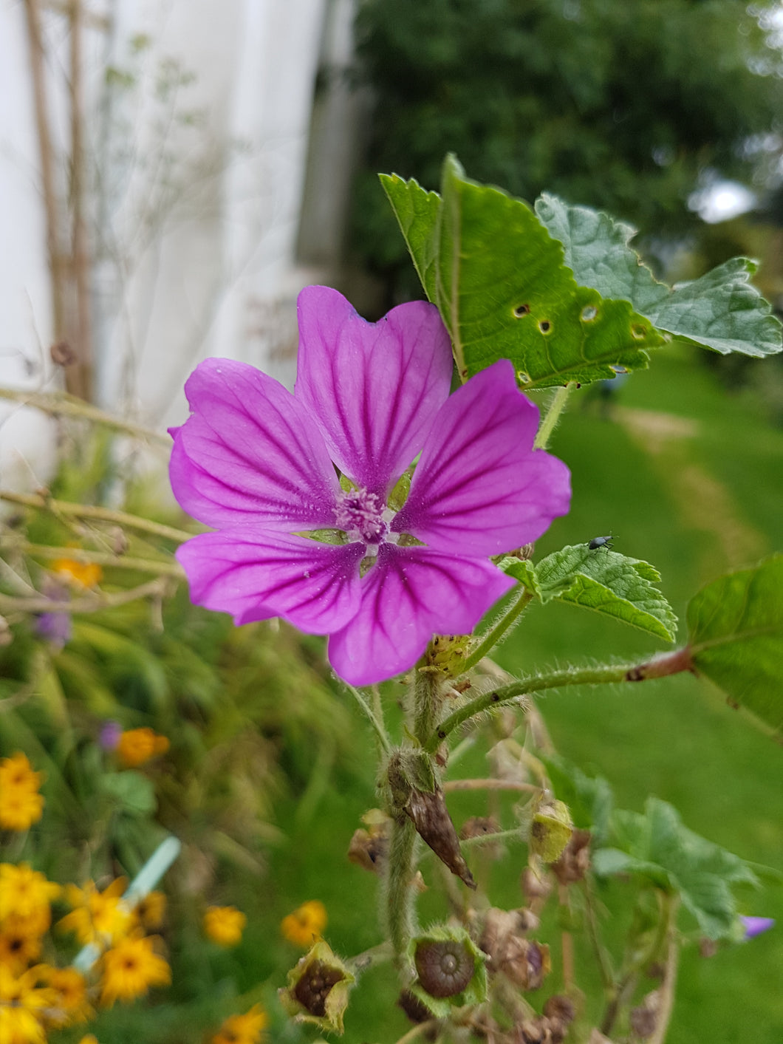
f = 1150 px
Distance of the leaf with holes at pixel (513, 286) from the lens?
Looks like 0.114 m.
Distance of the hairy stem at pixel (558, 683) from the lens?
Looks like 0.119 m.
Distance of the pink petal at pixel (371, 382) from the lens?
Looks like 0.135 m.
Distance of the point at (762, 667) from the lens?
Looks like 0.110 m.
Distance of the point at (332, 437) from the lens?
Looks like 0.141 m.
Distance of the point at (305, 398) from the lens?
Looks like 0.135 m.
